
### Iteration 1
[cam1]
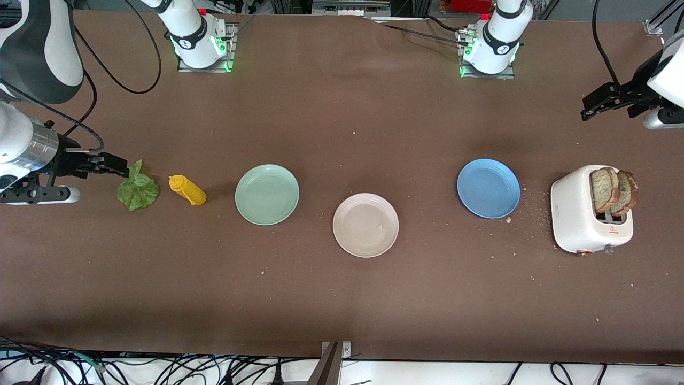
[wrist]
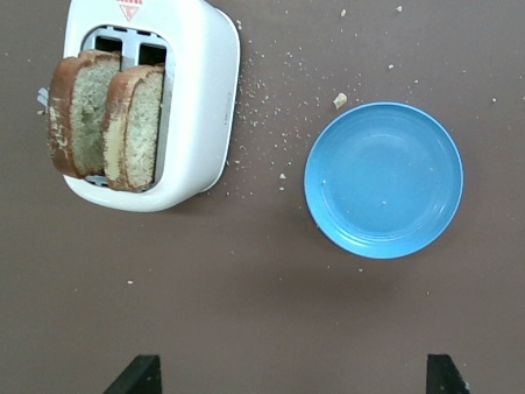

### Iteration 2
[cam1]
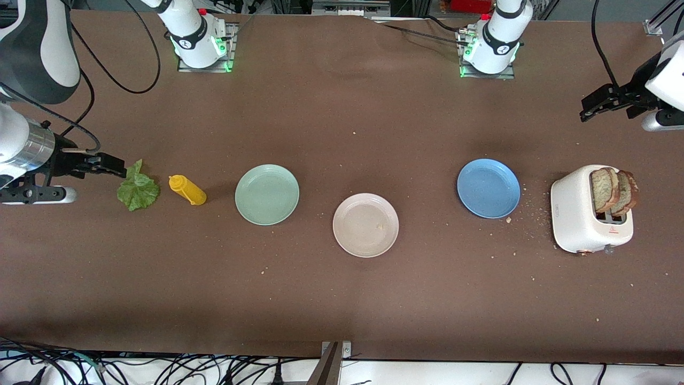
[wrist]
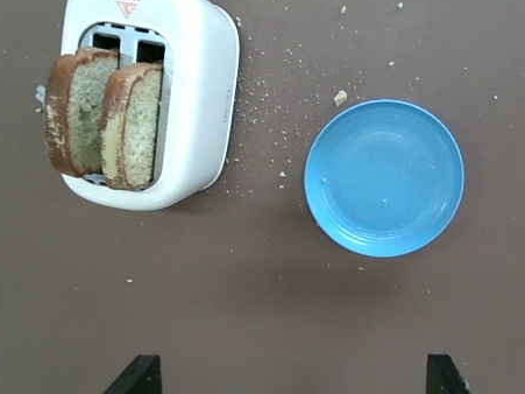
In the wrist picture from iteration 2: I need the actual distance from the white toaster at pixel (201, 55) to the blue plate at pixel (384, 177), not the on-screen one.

271 mm

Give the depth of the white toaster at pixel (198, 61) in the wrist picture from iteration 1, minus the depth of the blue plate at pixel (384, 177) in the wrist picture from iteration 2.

-160 mm

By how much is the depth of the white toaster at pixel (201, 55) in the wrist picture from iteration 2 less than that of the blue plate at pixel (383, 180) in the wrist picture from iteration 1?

163 mm

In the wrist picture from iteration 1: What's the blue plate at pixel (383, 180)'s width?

198 mm

